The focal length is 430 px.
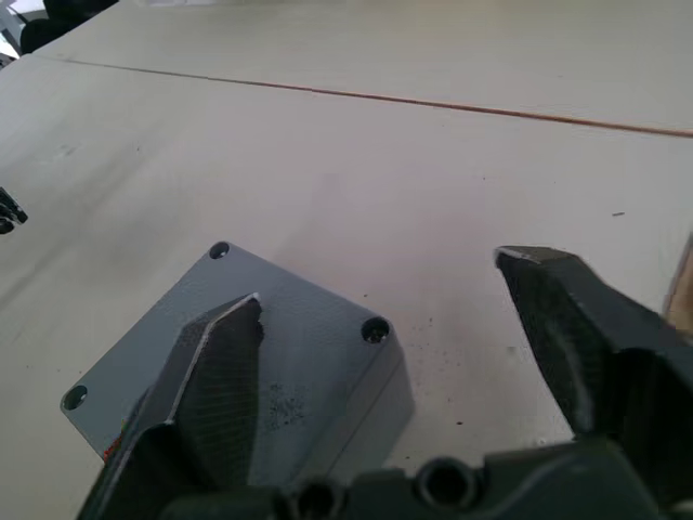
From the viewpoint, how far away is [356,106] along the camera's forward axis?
0.269m

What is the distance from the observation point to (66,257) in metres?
0.229

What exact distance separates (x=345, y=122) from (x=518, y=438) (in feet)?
0.642

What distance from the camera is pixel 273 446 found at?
92 millimetres

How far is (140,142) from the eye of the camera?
11.85 inches

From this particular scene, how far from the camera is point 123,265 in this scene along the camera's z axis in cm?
21.7

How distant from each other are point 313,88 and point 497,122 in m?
0.128

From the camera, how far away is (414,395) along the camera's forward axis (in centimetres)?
14.7

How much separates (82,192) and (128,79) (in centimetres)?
15.2

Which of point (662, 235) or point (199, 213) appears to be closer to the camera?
point (662, 235)

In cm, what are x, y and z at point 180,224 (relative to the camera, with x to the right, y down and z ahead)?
(-9.3, -1.8, 23.1)

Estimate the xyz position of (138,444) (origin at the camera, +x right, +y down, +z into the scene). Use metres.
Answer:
(-0.031, 0.027, 0.061)

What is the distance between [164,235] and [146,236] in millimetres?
11

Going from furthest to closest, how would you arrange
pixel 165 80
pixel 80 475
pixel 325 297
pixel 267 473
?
pixel 165 80
pixel 80 475
pixel 325 297
pixel 267 473

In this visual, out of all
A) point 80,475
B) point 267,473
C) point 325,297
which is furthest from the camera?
point 80,475

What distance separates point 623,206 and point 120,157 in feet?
0.995

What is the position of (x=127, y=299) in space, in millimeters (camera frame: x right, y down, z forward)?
(-106, 20, 201)

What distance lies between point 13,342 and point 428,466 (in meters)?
0.214

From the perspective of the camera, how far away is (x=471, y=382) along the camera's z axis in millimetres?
147

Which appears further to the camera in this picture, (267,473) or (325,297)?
(325,297)

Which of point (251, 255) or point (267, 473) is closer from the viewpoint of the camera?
point (267, 473)

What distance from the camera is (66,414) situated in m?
0.112

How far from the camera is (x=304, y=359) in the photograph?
0.342ft
